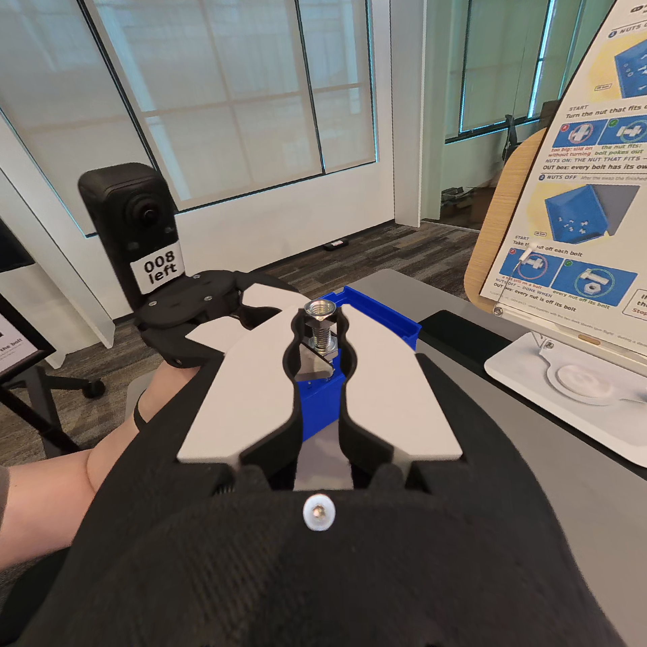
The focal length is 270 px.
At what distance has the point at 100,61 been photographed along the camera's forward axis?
187.2 cm

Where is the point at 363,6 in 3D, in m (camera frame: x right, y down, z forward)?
(0.362, -2.898, 2.482)

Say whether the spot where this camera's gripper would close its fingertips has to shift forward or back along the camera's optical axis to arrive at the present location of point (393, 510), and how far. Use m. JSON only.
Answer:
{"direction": "back", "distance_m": 0.095}

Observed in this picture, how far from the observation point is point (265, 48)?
2.277m

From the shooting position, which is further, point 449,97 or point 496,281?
point 449,97

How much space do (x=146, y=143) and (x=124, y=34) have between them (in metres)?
0.633

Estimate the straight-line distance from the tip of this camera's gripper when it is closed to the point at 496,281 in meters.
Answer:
0.352

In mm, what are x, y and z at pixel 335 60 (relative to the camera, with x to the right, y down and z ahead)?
(116, -2483, 2559)

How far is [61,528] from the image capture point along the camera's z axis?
1.000 feet

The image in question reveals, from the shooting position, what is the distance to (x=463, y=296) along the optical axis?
193.3 centimetres

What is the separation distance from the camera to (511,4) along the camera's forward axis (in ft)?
10.503

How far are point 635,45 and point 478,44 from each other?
14.728ft

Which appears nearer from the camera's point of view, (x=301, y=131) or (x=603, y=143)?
(x=603, y=143)

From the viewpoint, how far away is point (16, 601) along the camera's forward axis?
41.1cm

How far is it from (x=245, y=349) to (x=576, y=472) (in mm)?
439

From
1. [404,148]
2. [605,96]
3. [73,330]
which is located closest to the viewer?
[605,96]

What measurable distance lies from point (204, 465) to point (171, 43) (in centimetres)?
306.6

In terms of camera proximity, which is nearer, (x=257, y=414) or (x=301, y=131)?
(x=257, y=414)

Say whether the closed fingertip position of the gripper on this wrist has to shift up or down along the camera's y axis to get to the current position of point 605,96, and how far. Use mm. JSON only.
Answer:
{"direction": "up", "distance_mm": 234}

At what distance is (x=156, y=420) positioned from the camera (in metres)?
0.072

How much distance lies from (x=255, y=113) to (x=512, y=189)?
2.817m

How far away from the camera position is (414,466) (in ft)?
0.205

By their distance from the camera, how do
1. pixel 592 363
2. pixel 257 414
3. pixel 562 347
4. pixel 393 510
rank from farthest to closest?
pixel 562 347
pixel 592 363
pixel 257 414
pixel 393 510

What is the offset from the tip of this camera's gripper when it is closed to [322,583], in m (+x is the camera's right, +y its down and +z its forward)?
(0.001, 0.047, -0.103)

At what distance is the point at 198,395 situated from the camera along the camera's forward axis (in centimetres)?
7.9

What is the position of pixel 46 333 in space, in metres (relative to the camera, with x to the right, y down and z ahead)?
(-2.157, 0.075, 2.113)

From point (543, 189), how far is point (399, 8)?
3.446m
